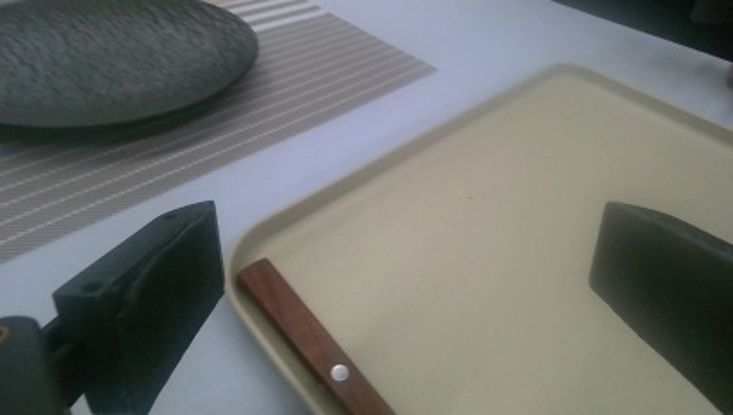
Question: Out of the spot @ <312, 341> and the tray @ <484, 260>, which is closer in?
Answer: the spot @ <312, 341>

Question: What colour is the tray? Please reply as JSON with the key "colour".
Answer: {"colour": "beige"}

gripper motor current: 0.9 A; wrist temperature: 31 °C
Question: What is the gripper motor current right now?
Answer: The gripper motor current is 0.9 A.

Question: Estimate the distance that separates the woven-looking striped placemat @ <260, 95> and the tray @ <484, 260>.
Answer: 19.9 cm

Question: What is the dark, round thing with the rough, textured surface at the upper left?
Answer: It looks like a dark plate with a stone-like texture.

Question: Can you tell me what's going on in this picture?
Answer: Two black gripper fingers are held over a table with a tray that has a wooden-handled item on it, next to a plate on a striped placemat.

Question: how far away is pixel <163, 57> from the camera in this shot
Answer: 28.6 cm

Question: quick check: pixel <146, 175> or the plate @ <113, 56> closer to cam?
Answer: pixel <146, 175>

